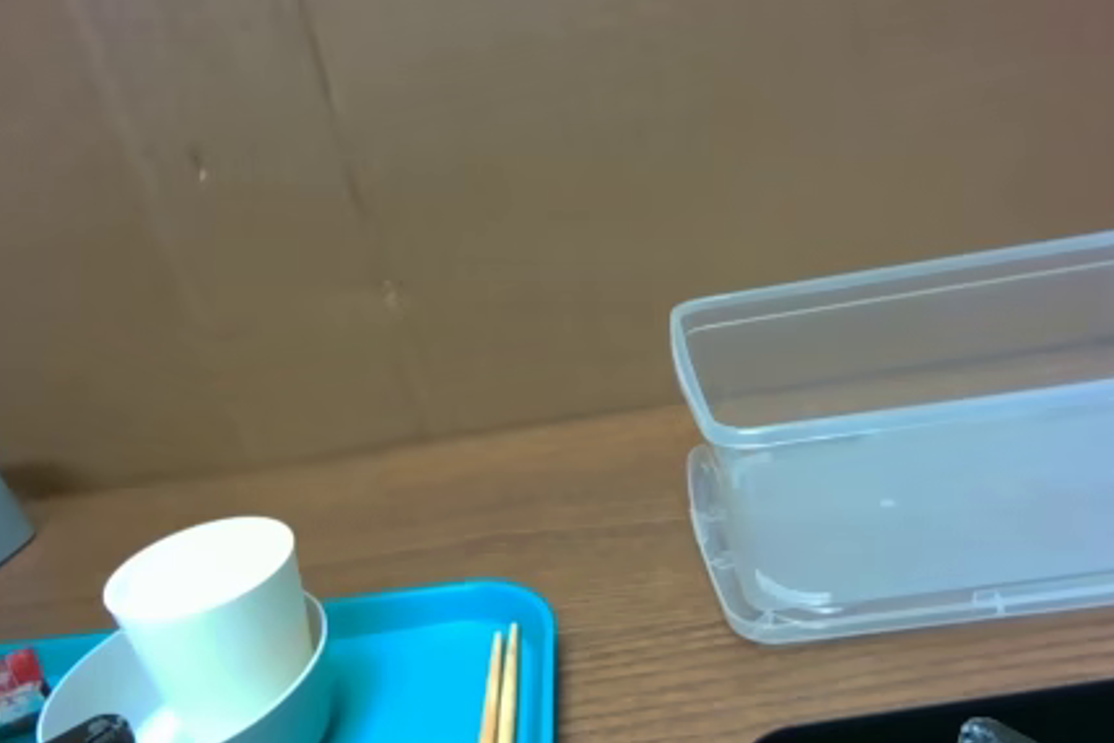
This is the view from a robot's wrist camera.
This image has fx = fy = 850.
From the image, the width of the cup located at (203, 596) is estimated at 6.8cm.
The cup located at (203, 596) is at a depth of 34.2cm.
